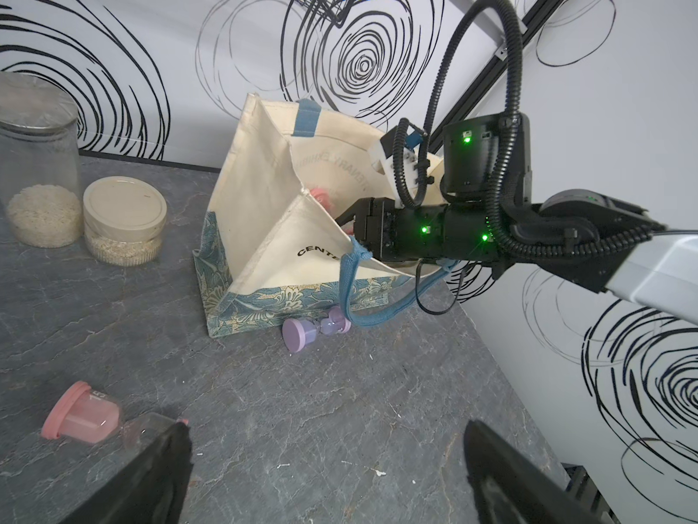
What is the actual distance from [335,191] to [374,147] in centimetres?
10.8

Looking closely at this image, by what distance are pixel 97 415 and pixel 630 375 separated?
799mm

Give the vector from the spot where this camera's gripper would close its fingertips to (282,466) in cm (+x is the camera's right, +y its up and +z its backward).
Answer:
(-6.8, -16.4, -22.7)

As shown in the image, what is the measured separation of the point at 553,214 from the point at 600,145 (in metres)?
0.482

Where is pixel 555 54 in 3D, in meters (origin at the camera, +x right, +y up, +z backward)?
(0.411, 0.389, -0.626)

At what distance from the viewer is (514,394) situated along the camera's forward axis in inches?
25.34

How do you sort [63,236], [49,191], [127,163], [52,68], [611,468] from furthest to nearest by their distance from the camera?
[611,468] → [127,163] → [52,68] → [63,236] → [49,191]

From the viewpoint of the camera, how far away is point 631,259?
0.229 m

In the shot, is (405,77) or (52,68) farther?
(405,77)

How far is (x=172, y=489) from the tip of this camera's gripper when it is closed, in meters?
0.046

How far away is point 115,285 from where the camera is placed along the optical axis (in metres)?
0.326

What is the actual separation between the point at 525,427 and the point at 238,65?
80.5 centimetres

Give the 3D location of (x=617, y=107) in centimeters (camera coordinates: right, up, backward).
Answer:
(47.6, 25.9, -56.6)

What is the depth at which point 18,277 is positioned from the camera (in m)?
0.277

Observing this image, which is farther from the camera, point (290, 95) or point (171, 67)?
point (290, 95)

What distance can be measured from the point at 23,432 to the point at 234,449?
18.0cm

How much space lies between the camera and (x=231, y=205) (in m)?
0.314

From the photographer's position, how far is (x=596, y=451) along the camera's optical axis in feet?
1.997

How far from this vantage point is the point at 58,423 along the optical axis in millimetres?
214

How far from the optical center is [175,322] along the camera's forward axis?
1.119 feet

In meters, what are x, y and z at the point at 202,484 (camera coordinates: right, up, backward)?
(-0.144, -0.203, -0.273)

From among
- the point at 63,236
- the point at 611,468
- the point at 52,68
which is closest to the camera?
the point at 63,236

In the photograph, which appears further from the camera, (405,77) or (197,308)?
(405,77)

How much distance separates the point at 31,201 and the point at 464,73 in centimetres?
78.1

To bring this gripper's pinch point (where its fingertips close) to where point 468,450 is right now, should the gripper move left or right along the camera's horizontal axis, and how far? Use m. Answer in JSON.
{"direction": "right", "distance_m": 0.045}

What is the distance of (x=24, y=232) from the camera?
0.935 ft

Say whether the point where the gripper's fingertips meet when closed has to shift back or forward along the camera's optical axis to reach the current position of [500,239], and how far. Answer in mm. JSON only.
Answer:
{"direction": "forward", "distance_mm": 170}
